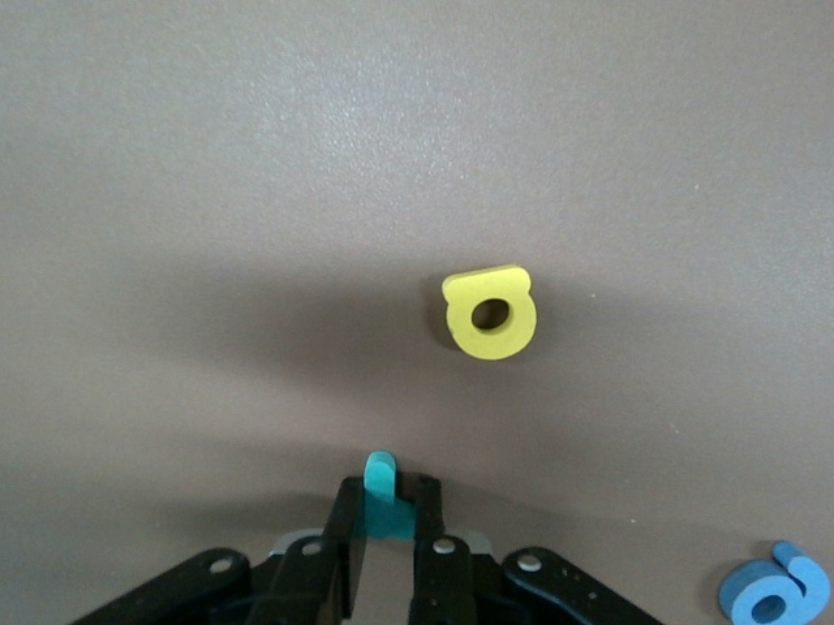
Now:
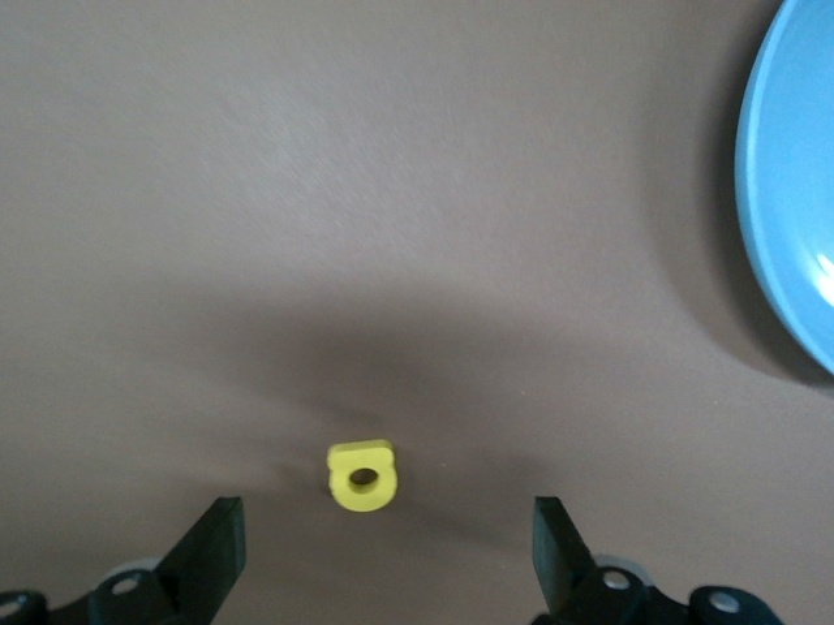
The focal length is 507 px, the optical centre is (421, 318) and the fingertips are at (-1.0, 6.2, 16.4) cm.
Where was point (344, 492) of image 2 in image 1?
[469, 334]
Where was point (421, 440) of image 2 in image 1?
[562, 265]
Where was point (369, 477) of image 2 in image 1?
[499, 313]
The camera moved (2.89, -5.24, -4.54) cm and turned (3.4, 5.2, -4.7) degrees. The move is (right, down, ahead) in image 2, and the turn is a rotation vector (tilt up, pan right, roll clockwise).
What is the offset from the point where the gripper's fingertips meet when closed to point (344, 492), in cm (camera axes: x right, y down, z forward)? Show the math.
Match in image 1: (469, 334)
Lens distortion: small
With the camera's turn undone = (469, 334) rotated by (-3.4, -5.2, 4.7) degrees = (420, 366)
Disparity in y = 366 - 492 = -126 px
Pixels from centre = 366 - 318 = 48 px
Depth = (focal length · move down - pixels from centre · move ahead) / disparity = (507 · (-5.24) - 48 · (-4.54)) / (-126) = (-2656.68 - (-217.92)) / (-126) = -2438.76 / (-126) = 19.4 cm
Right of the camera = (x - centre x) · depth / focal length = (344 - 421) · 19.4 / 507 = -2.9 cm
Down from the camera = (y - centre y) · depth / focal length = (492 - 318) · 19.4 / 507 = 6.7 cm
From the fingertips = (right, down, depth) - fingertips = (-2.9, 6.7, 19.4) - (-1.0, 6.2, 16.4) = (-1.9, 0.5, 3.0) cm
If I closed now, would that point be between the fingertips? no
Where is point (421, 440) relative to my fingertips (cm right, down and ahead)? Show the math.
Match in image 1: (562, 265)
Lens distortion: small
With the camera's turn undone = (562, 265) rotated by (-3.4, -5.2, 4.7) degrees = (516, 306)
Disparity in y = 306 - 440 = -134 px
Pixels from centre = 306 - 318 = -12 px
Depth = (focal length · move down - pixels from centre · move ahead) / disparity = (507 · (-5.24) - (-12) · (-4.54)) / (-134) = (-2656.68 - 54.48) / (-134) = -2711.16 / (-134) = 20.2 cm
Right of the camera = (x - centre x) · depth / focal length = (421 - 421) · 20.2 / 507 = 0.0 cm
Down from the camera = (y - centre y) · depth / focal length = (440 - 318) · 20.2 / 507 = 4.9 cm
From the fingertips = (right, down, depth) - fingertips = (0.0, 4.9, 20.2) - (-1.0, 6.2, 16.4) = (1.0, -1.3, 3.8) cm
If I closed now, would that point be between the fingertips? no
